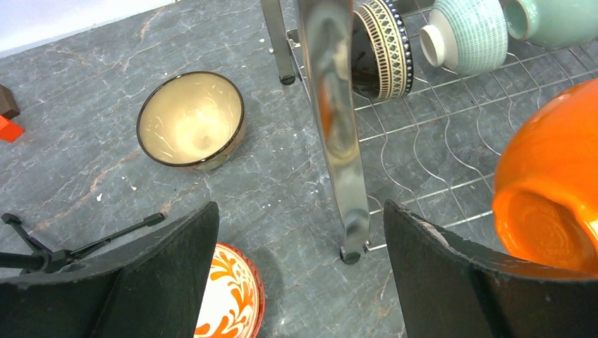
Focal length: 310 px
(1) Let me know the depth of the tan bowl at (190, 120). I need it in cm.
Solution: Approx. 40.2 cm
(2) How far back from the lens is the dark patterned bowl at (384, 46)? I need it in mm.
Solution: Approx. 289 mm
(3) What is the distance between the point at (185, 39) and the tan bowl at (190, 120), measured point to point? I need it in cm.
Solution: Approx. 17.7 cm
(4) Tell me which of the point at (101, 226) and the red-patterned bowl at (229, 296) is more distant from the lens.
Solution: The point at (101, 226)
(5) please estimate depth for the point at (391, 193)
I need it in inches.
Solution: Approx. 14.5 in
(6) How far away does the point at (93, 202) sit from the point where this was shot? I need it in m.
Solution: Approx. 0.399 m
